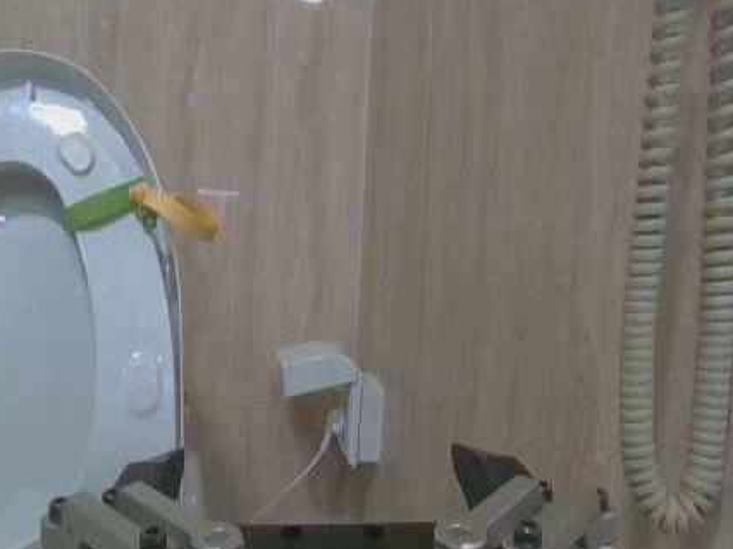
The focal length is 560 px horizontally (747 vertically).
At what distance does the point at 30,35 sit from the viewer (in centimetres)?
80.3

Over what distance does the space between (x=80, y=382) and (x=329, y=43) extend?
0.597m

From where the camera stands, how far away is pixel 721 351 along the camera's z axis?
0.318 meters

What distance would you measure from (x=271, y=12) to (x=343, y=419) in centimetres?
51.9

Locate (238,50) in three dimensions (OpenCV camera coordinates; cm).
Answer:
(-21.6, -28.1, 91.3)

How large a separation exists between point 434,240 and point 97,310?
404 millimetres

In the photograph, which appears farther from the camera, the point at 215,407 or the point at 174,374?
the point at 215,407

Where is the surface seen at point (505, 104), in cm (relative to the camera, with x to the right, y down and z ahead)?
(13.5, -12.7, 57.3)

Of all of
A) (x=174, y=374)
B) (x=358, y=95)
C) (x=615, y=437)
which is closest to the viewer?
(x=615, y=437)

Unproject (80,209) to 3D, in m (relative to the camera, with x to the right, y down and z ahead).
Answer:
(-0.311, -0.054, 0.569)

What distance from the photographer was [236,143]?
917 mm

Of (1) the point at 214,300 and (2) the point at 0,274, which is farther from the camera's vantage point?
(1) the point at 214,300

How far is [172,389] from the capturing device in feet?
1.799

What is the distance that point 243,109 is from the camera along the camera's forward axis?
920 millimetres

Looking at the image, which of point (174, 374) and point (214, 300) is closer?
point (174, 374)

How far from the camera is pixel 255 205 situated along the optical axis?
3.049 feet

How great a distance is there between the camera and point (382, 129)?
0.909 metres

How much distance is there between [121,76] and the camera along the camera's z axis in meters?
0.853

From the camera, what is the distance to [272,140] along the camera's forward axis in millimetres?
936

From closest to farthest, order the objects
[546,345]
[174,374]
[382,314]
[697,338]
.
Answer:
[697,338], [546,345], [174,374], [382,314]

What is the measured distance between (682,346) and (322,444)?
687 millimetres

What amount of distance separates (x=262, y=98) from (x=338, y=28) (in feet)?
0.531

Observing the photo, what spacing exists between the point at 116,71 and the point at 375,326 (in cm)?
51.7
